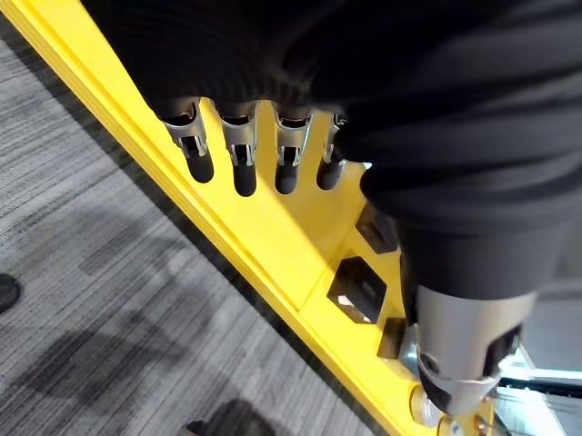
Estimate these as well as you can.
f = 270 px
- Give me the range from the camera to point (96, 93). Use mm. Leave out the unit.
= 352
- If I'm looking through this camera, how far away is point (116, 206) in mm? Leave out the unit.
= 521
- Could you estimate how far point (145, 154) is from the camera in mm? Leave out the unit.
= 385
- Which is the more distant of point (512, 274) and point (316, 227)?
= point (316, 227)
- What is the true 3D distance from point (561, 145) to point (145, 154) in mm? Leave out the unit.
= 434
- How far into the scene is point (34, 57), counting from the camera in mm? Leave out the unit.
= 485
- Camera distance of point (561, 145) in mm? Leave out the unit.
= 48
